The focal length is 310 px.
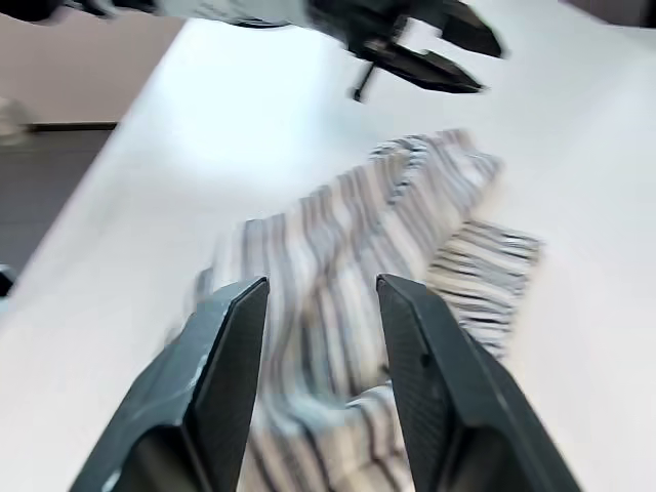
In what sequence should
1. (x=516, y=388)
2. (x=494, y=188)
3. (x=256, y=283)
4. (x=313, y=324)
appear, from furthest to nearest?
(x=494, y=188)
(x=313, y=324)
(x=256, y=283)
(x=516, y=388)

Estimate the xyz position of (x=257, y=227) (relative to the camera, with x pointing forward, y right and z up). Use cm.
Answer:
(23.0, -5.1, 2.7)

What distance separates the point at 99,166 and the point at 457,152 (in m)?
0.341

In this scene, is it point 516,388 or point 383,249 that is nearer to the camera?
point 516,388

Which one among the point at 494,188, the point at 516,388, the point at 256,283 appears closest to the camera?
the point at 516,388

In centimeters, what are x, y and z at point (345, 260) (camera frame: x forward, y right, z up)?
(21.9, 1.3, 0.2)

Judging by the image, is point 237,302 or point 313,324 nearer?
point 237,302

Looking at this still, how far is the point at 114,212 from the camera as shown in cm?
25.8

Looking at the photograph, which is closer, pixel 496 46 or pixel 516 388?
pixel 516 388

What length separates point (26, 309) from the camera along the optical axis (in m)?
0.204

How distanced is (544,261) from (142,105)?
44.3 centimetres

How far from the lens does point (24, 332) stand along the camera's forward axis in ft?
0.633

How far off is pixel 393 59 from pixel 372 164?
0.076 m

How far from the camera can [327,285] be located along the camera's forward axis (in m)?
0.207

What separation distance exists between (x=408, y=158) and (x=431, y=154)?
0.069ft

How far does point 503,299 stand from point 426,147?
157mm

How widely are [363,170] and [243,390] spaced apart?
8.97 inches

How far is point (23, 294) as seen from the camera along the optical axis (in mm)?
211

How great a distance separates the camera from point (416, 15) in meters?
0.231

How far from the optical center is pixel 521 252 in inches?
8.88

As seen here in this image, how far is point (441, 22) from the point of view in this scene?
230 millimetres

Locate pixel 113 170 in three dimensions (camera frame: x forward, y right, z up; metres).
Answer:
(0.294, -0.202, 0.088)

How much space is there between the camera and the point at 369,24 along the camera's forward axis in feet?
0.721
